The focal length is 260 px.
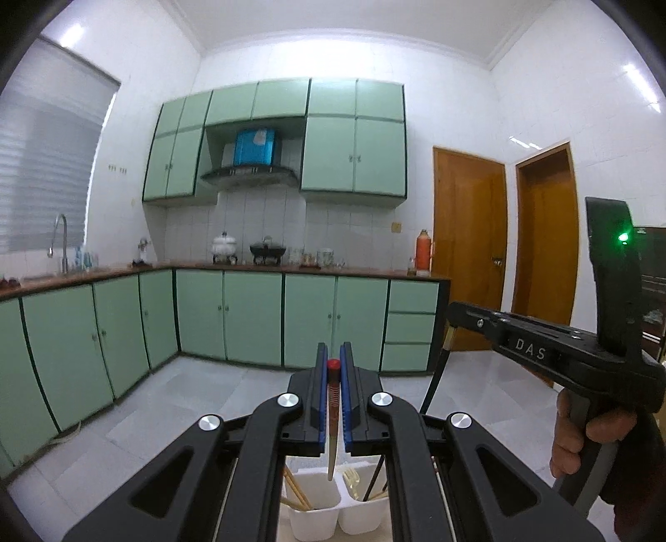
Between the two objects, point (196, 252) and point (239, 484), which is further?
point (196, 252)

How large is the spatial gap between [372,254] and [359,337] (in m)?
0.80

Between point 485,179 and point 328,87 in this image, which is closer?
point 328,87

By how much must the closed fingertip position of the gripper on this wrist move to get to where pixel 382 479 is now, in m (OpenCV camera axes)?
(0.072, 0.250, 0.157)

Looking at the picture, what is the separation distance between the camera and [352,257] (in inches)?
88.77

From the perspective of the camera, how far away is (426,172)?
83.78 inches

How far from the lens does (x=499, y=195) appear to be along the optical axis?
6.980 ft

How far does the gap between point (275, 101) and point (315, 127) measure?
1.487 ft

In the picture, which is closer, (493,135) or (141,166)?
(141,166)

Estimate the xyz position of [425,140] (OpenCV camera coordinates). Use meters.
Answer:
(0.894, -1.383, 2.081)

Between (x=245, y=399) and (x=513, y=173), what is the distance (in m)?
3.16

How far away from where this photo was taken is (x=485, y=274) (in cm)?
224.5

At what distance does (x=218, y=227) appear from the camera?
224.4 cm

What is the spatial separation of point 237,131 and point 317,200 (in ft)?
3.27

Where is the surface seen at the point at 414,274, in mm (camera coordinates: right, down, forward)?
(590, -63, 1788)

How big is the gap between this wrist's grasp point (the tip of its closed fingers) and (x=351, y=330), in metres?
1.69

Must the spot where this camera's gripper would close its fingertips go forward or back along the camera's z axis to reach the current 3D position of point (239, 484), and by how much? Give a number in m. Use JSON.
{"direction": "back", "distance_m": 0.087}

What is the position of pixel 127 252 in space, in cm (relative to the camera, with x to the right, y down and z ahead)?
(-180.1, -27.0, 168.7)

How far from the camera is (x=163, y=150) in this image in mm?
1725

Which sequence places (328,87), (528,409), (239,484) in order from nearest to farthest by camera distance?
(239,484) → (528,409) → (328,87)

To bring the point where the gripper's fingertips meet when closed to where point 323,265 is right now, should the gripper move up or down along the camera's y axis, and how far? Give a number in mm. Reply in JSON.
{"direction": "up", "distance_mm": 167}

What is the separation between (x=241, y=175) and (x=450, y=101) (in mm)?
2260

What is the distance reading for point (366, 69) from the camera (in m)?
1.96

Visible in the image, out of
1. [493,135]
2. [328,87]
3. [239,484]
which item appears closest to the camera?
[239,484]

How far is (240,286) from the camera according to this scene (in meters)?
1.77

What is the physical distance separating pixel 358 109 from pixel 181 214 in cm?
196.1

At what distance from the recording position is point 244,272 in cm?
175.7
